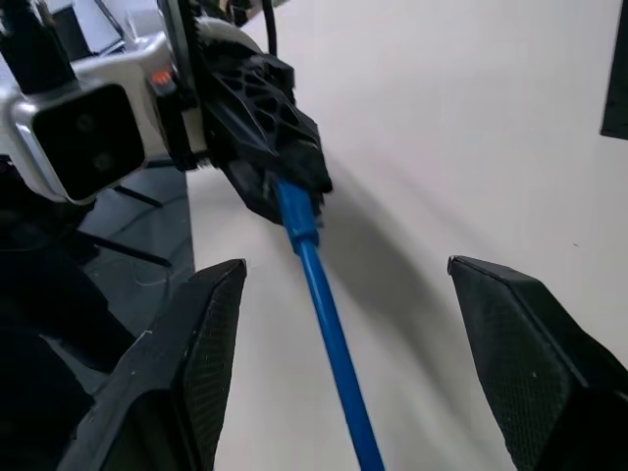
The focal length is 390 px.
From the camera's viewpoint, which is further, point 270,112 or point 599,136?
point 599,136

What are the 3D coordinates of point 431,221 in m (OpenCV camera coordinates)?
(0.073, -0.009, 0.232)

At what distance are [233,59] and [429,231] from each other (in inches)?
5.57

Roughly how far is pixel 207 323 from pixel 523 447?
6.0cm

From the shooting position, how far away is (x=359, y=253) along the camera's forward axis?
238mm

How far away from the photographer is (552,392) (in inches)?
2.37

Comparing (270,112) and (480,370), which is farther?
(270,112)

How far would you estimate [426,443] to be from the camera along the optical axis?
15.8 cm

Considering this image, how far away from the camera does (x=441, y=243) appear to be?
21.9 centimetres

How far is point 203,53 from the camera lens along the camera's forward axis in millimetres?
153

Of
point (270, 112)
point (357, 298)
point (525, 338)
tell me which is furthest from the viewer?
point (357, 298)

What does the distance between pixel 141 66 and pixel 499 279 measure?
15.4 cm

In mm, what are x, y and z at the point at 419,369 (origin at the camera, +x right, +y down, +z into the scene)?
(52, 62, 180)

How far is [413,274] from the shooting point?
214mm

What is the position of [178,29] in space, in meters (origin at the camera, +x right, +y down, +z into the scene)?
(-0.048, -0.075, 0.140)

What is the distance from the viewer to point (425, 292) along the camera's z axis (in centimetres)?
20.4

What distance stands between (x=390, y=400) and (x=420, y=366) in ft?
0.07

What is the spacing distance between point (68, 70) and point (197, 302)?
123 millimetres

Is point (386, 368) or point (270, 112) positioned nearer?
point (270, 112)

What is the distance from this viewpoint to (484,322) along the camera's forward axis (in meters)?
0.08

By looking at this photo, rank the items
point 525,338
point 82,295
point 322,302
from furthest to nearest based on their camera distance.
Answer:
point 82,295
point 322,302
point 525,338

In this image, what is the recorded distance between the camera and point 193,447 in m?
0.06
